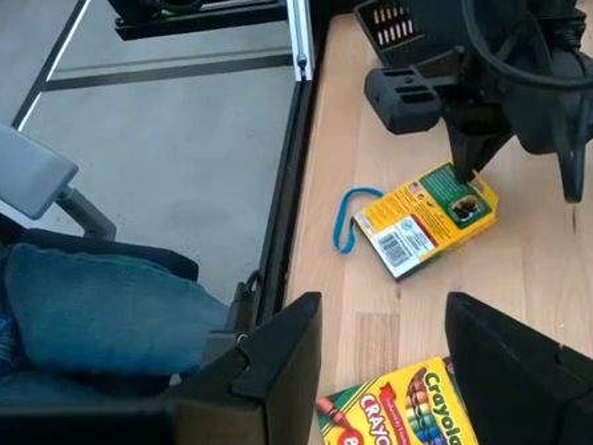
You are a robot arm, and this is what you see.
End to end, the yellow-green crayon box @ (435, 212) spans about 10.8 cm.
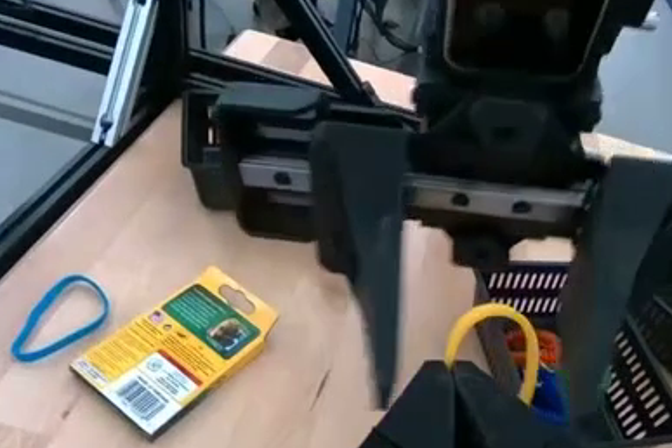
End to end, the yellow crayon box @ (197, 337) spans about 11.2 cm.
